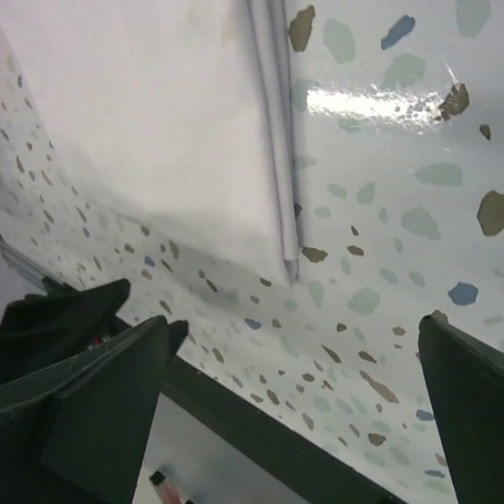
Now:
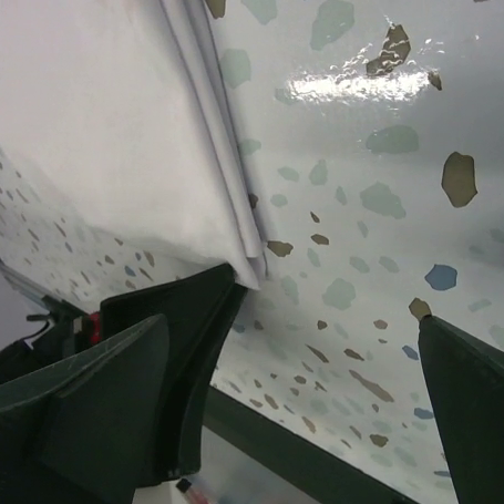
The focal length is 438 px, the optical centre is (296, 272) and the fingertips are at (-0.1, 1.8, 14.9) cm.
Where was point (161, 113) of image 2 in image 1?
[228, 124]
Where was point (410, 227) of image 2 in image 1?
[442, 248]
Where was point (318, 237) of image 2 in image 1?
[354, 248]
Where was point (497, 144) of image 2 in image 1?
out of view
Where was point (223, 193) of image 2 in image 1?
[274, 201]
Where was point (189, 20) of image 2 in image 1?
[275, 51]
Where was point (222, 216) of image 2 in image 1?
[269, 221]
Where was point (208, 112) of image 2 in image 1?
[276, 129]
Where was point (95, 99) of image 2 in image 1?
[162, 102]
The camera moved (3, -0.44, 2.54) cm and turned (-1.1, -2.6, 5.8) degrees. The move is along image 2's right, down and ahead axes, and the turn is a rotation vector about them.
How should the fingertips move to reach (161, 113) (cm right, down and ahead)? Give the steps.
Match in image 1: (228, 124)
Lens distortion: small
Corrected for the turn = (228, 124) rotated by (1.1, 2.6, -5.8) degrees = (233, 122)
Shift in x = 233 − 161 = 72 px
Pixels from centre = 233 − 296 = -63 px
Depth = (focal length × move right − pixels from centre × move ahead) ÷ shift = (438 × 3 − (-63) × 2.54) ÷ 72 = (1314 − (-160.02)) ÷ 72 = 1474.02 ÷ 72 = 20.5 cm
Right of the camera = (x − centre x) × depth ÷ focal length = (161 − 296) × 20.5 ÷ 438 = -6.3 cm
Down from the camera = (y − centre y) × depth ÷ focal length = (113 − 272) × 20.5 ÷ 438 = -7.4 cm
From the fingertips = (right, down, depth) − fingertips = (-6.3, -7.4, 20.5) − (-0.1, 1.8, 14.9) = (-6.2, -9.2, 5.6) cm
Is that point where the fingertips would close? no
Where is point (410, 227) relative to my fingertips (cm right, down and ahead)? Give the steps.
Match in image 1: (442, 248)
Lens distortion: small
Corrected for the turn = (442, 248) rotated by (1.1, 2.6, -5.8) degrees = (461, 223)
Shift in x = 461 − 410 = 51 px
Pixels from centre = 461 − 296 = 165 px
Depth = (focal length × move right − pixels from centre × move ahead) ÷ shift = (438 × 3 − 165 × 2.54) ÷ 51 = (1314 − 419.1) ÷ 51 = 894.9 ÷ 51 = 17.5 cm
Right of the camera = (x − centre x) × depth ÷ focal length = (410 − 296) × 17.5 ÷ 438 = 4.6 cm
Down from the camera = (y − centre y) × depth ÷ focal length = (227 − 272) × 17.5 ÷ 438 = -1.8 cm
From the fingertips = (right, down, depth) − fingertips = (4.6, -1.8, 17.5) − (-0.1, 1.8, 14.9) = (4.7, -3.6, 2.6) cm
Is that point where the fingertips would close? no
